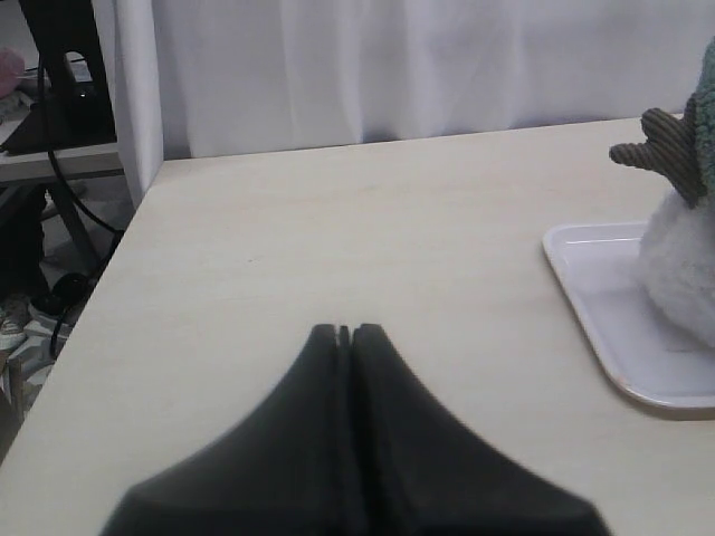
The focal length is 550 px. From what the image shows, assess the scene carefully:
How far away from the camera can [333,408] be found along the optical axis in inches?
3.24

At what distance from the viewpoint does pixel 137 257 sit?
519 millimetres

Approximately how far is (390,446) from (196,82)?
64.6 cm

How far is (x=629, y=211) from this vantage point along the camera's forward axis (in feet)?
1.650

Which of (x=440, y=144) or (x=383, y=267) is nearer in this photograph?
(x=383, y=267)

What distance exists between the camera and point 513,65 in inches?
25.56

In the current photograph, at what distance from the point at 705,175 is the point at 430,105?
1.334ft

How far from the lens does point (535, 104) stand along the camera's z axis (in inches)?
26.70

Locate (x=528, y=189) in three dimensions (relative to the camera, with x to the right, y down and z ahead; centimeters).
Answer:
(17.5, -5.5, 55.7)

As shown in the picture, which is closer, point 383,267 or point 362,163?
point 383,267

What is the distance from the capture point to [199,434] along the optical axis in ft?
1.111

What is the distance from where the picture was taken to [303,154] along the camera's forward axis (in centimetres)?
67.7

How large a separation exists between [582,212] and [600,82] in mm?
244

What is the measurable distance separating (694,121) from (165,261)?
42.3 centimetres

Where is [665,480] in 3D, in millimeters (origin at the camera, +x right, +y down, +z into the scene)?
(157, 120, 282)

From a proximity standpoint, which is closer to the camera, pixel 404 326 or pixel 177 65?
pixel 404 326

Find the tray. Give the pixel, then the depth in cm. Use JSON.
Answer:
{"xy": [603, 324], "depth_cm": 37.9}

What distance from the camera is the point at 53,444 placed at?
1.140ft
